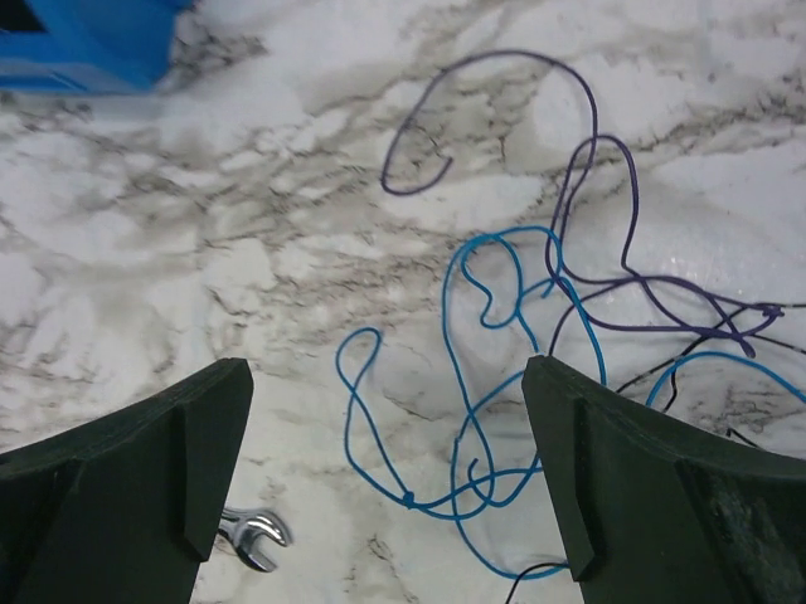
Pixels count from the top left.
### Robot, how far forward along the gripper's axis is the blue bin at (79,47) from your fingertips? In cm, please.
15

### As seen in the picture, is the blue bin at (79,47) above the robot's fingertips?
yes

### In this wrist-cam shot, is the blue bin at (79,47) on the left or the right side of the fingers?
left

